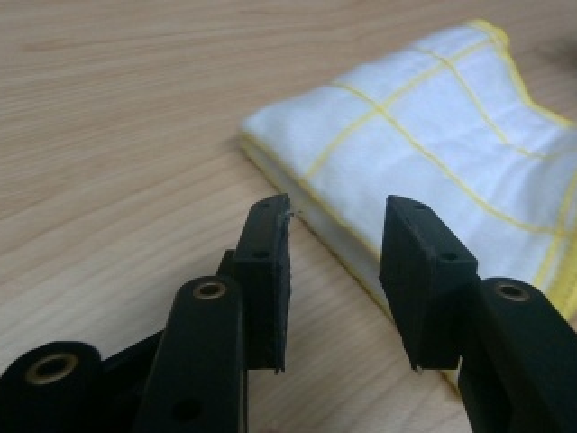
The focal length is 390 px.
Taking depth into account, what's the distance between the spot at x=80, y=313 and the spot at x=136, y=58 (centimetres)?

About 13.4 centimetres, straight-line.

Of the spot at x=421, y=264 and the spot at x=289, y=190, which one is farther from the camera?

The spot at x=289, y=190 sits farther back.

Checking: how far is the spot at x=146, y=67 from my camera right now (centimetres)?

Looks like 19.7 centimetres.

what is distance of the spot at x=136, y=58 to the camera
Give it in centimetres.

The camera is 20.0 centimetres from the spot at x=136, y=58.

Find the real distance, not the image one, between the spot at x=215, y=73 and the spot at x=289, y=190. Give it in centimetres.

That's roughly 8.6 centimetres.

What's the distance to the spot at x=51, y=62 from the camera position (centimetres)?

Roughly 18.9 centimetres from the viewpoint.

